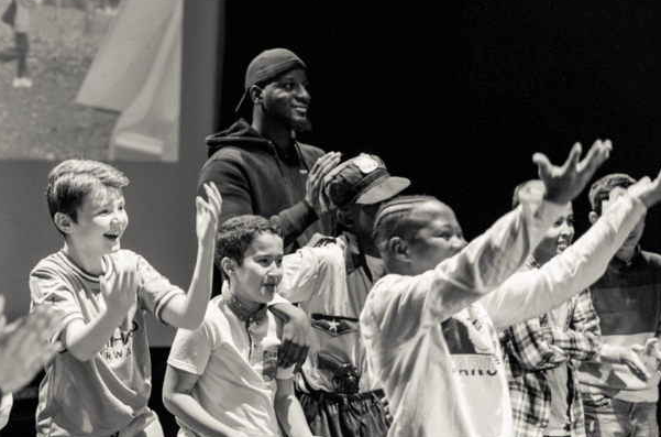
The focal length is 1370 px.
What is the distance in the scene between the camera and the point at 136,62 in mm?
6738

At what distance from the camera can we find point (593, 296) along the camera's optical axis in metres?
5.02

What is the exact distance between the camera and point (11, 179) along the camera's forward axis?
627 centimetres

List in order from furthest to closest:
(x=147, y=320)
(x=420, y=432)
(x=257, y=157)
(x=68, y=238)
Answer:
(x=147, y=320) → (x=257, y=157) → (x=68, y=238) → (x=420, y=432)

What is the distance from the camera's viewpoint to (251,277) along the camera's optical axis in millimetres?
3640

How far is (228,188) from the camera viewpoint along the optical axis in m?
4.29

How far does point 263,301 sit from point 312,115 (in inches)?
144

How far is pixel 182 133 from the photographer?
6975 mm

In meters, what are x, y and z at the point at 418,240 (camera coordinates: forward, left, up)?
(3.08, -0.19, -0.05)

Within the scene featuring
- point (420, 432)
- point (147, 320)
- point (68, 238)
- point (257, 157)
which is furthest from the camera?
point (147, 320)

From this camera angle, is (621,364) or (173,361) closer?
(173,361)

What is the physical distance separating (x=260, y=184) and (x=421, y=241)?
1374 millimetres

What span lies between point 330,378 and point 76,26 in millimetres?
3111

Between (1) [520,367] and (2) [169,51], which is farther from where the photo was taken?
(2) [169,51]

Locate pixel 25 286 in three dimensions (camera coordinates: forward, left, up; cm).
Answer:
(634, 142, -32)

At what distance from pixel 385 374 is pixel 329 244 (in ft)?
3.18

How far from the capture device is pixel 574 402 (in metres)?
4.45

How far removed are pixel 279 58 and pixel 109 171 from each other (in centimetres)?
109

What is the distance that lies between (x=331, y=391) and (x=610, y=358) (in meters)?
1.10

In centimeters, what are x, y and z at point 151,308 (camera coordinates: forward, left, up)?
(344, 45, -23)

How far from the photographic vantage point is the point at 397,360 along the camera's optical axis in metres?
3.04

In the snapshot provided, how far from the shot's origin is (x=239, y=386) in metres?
3.63
